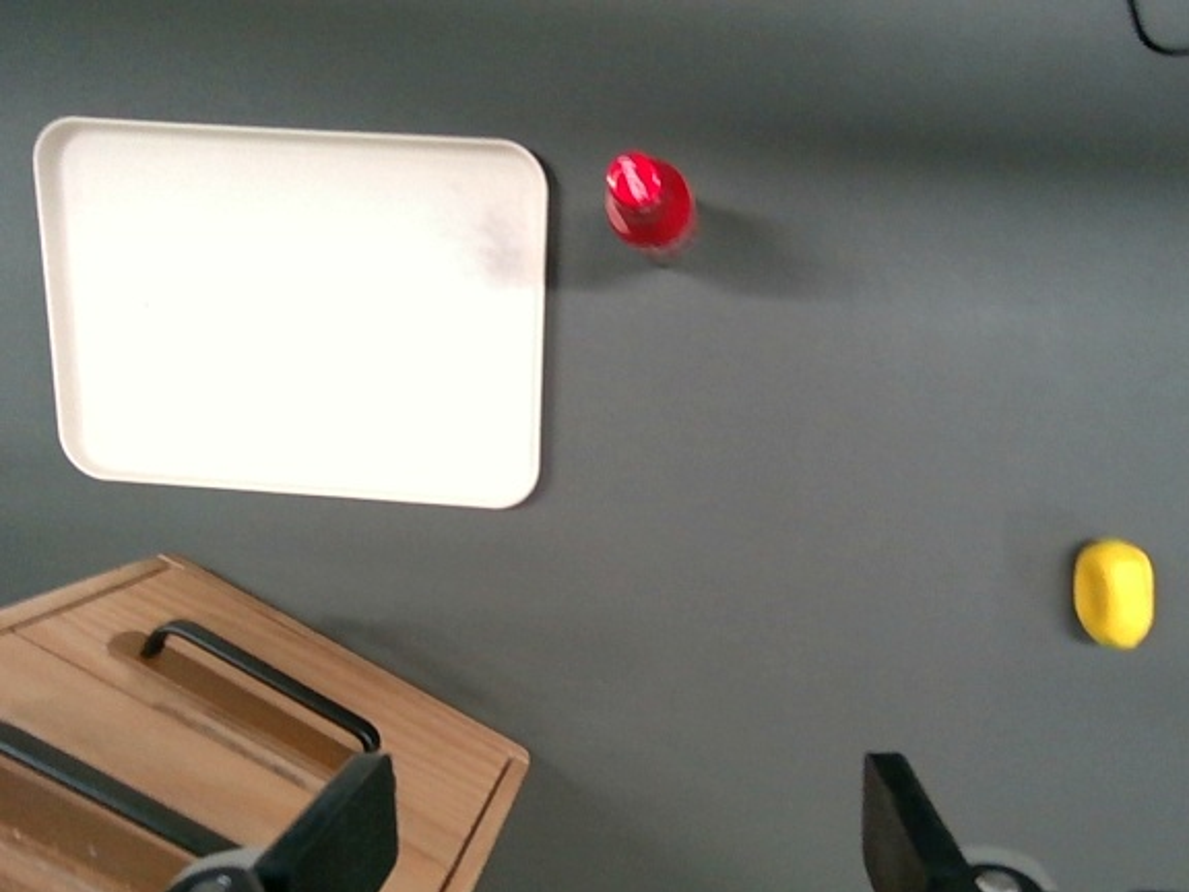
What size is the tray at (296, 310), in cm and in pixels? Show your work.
Actual size ≈ 38.1 cm
Edge pixels: (48, 300), (541, 326)
Apparent size = sqrt((541 - 48)^2 + (326 - 300)^2) = 494 px
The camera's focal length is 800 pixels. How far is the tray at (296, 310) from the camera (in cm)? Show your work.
Distance = focal length * actual size / apparent size = 800 * 38.1 / 494 = 61.7 cm
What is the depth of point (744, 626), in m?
0.63
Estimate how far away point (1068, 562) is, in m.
0.61
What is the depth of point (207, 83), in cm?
56.9
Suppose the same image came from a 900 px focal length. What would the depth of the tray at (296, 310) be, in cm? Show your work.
Distance = focal length * actual size / apparent size = 900 * 38.1 / 494 = 69.4 cm
